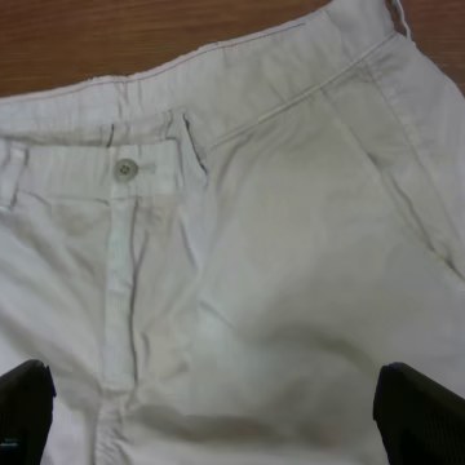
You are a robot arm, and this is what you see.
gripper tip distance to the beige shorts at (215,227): 20.7 cm
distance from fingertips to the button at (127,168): 25.1 cm
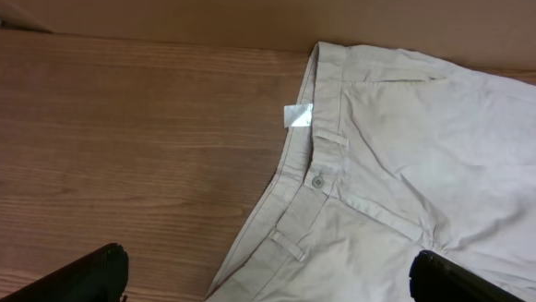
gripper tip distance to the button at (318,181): 34.8 cm
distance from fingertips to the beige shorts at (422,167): 40.7 cm
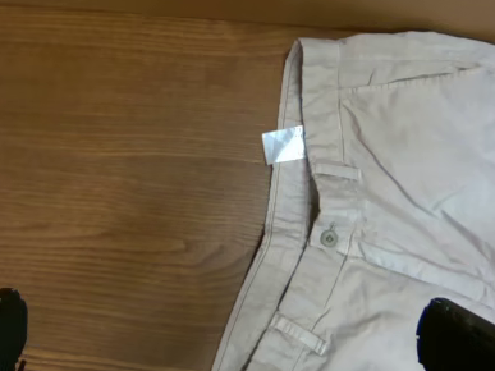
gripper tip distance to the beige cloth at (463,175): 42.5 cm
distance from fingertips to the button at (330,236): 35.1 cm
